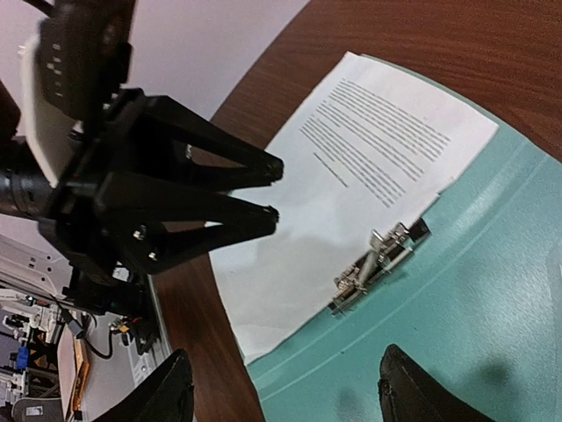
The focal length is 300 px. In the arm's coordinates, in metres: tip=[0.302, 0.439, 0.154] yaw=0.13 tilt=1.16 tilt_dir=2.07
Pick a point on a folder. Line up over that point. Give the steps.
Folder: pixel (456, 317)
Going straight down, the gripper lands at: (405, 364)
Gap right in the picture ≈ 0.040 m
Gap up in the picture ≈ 0.024 m
Picture right, in the arm's axes = (cos(yaw), sin(yaw)) = (cos(0.13), sin(0.13)) = (0.992, 0.130)
Picture up, in the arm's axes = (-sin(yaw), cos(yaw)) = (-0.130, 0.992)
Move = gap right * picture right + gap up * picture up = 0.040 * (0.992, 0.130) + 0.024 * (-0.130, 0.992) = (0.037, 0.029) m
Goal = tip + move = (0.302, 0.439) + (0.037, 0.029) = (0.339, 0.468) m
Distance to move = sqrt(0.037^2 + 0.029^2) = 0.047 m
Lined up before moving (within 0.02 m)? 0.047 >= 0.02, so no
